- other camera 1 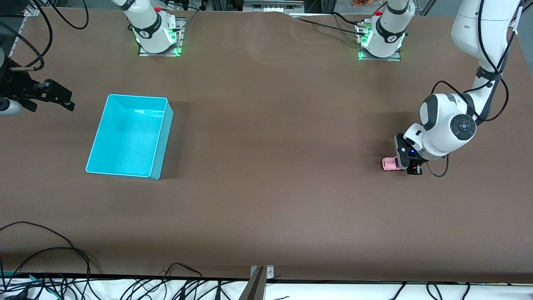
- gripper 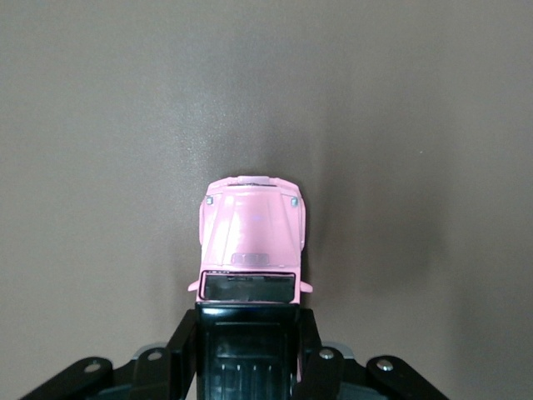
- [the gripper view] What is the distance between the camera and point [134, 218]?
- 17.0 centimetres
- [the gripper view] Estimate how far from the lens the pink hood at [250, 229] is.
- 13.5 centimetres
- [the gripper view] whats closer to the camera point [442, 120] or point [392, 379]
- point [392, 379]
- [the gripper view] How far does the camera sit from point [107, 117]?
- 16.4 centimetres
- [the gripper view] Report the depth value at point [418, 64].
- 16.1 centimetres
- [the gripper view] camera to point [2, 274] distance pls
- 17.3 centimetres
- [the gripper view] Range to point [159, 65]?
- 16.2 centimetres
